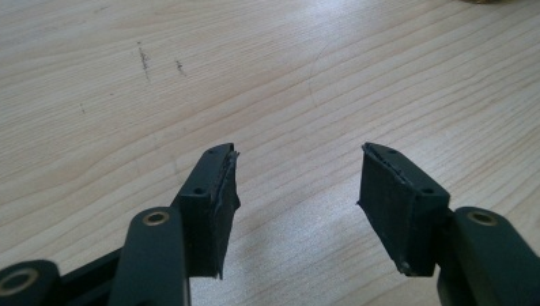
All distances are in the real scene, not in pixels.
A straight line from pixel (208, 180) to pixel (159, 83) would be thirteen centimetres long.
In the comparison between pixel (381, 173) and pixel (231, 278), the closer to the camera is pixel (381, 173).
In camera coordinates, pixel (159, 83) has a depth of eighteen centimetres.
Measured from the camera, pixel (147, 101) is eighteen centimetres away.
